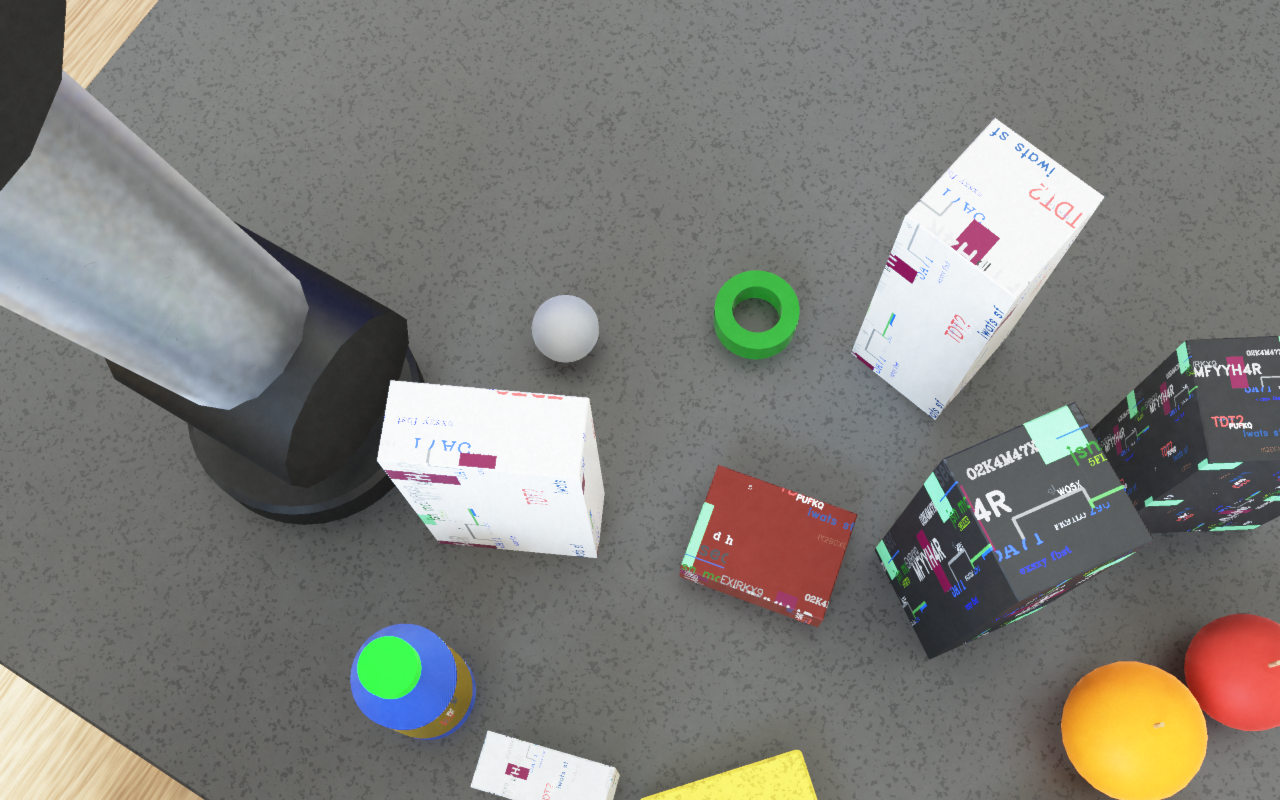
### Quick one: how much further out is the spot at (771, 529) than the spot at (32, 6)?
(a) 25.5in (b) 16.4in
b

### Quick one: how much further out is the box near (768, 546) than the spot at (935, 237)?
(a) 4.8in (b) 9.2in
a

### Quick one: how much further out is the spot at (891, 218) than the spot at (1275, 386)?
(a) 8.5in (b) 17.8in
a

### Quick one: how much further out is the spot at (247, 722) than the spot at (1106, 503)?
(a) 6.9in (b) 25.8in (c) 49.9in (d) 13.3in
a

### Distance, the spot at (1275, 386) to the spot at (935, 237)?
(a) 13.4in (b) 7.4in
b

